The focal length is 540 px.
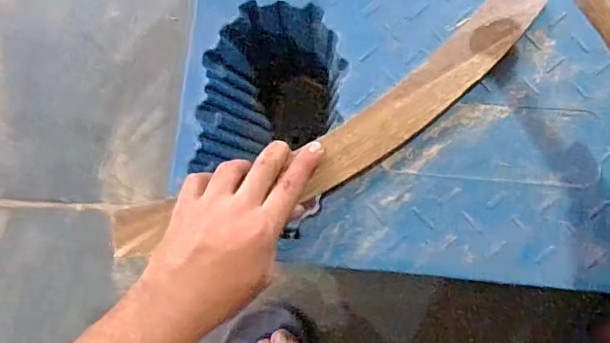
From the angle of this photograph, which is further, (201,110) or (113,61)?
(113,61)

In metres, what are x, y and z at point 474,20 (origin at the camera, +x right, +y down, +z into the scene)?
(0.157, -0.139, 0.477)

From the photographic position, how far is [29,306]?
0.702 metres

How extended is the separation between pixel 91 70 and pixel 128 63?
0.044 m

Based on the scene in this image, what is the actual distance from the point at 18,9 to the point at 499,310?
0.693 metres

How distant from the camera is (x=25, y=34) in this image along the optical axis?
2.339ft

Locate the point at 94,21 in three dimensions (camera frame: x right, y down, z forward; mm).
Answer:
(-261, -190, 717)

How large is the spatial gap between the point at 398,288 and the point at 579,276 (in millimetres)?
227

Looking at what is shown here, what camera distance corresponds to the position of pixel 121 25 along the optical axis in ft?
2.363

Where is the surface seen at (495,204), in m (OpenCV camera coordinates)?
(0.170, 0.029, 0.462)

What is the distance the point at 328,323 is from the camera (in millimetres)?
607

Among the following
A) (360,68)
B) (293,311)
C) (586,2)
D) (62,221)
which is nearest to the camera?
(586,2)

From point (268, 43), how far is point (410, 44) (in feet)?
0.511

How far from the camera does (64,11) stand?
72.1cm

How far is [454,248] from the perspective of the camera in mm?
467

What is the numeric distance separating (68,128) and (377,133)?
423 millimetres

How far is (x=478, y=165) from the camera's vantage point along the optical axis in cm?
47.2

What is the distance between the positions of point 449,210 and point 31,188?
526 mm

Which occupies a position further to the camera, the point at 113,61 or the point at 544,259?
the point at 113,61

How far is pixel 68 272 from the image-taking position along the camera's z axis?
695 mm

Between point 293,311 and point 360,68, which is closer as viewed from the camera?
point 360,68

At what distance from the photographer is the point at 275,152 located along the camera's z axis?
0.483 metres

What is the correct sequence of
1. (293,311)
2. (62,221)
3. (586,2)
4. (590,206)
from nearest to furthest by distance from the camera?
1. (586,2)
2. (590,206)
3. (293,311)
4. (62,221)
